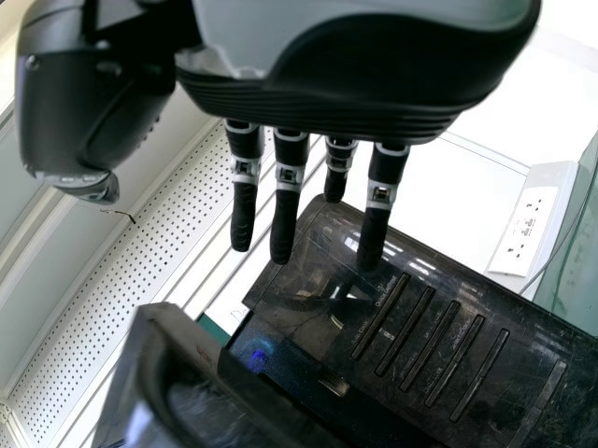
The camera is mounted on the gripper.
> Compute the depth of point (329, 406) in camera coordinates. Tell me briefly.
8.6 inches from the camera.
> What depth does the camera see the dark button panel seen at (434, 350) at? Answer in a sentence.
Its depth is about 7.7 inches.
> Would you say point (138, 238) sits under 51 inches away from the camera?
Yep.
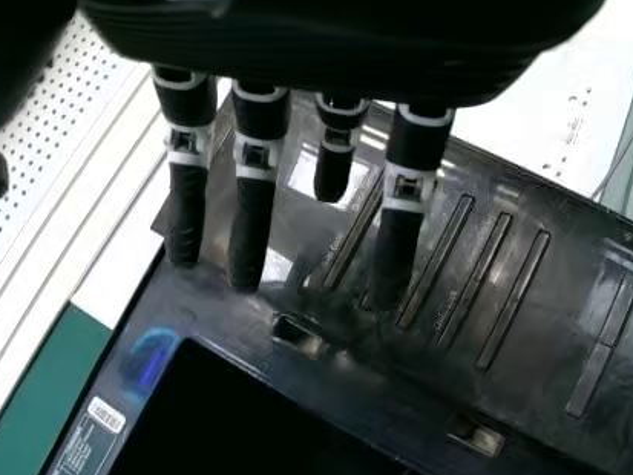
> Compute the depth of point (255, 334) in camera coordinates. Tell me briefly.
10.7 inches from the camera.
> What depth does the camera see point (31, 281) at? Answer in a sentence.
Its depth is about 30.7 inches.
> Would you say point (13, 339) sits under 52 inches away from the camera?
Yep.
